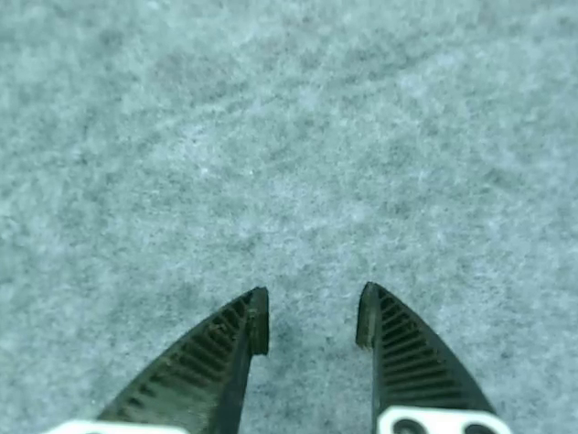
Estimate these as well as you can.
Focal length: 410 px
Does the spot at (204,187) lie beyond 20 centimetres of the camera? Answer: No
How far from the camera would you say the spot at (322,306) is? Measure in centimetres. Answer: About 13.2 centimetres
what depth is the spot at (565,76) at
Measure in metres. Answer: About 0.125 metres
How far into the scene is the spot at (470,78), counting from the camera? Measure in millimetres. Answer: About 128 millimetres
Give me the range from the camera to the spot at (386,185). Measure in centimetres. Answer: About 13.0 centimetres
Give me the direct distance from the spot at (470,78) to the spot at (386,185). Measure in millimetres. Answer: About 42 millimetres
